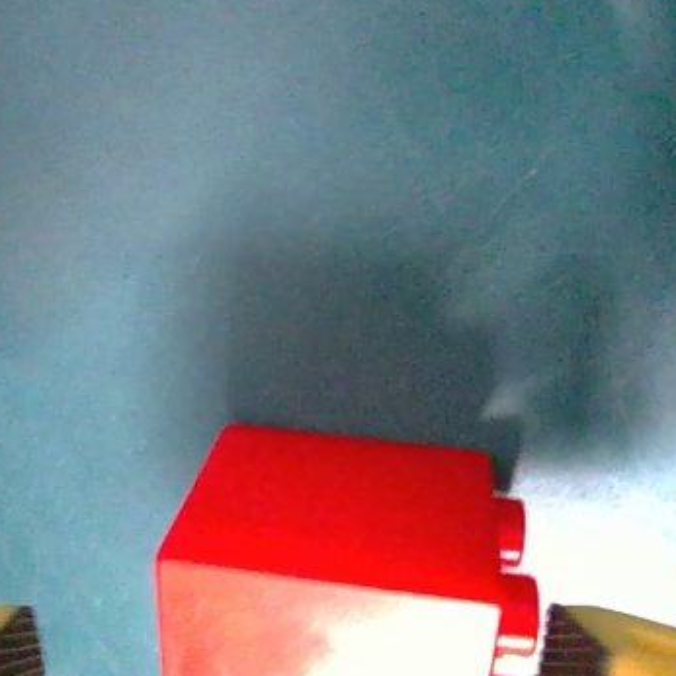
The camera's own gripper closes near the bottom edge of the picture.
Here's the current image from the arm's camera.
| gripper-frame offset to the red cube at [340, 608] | 0.5 cm to the right, 1.1 cm up and 0.5 cm back |
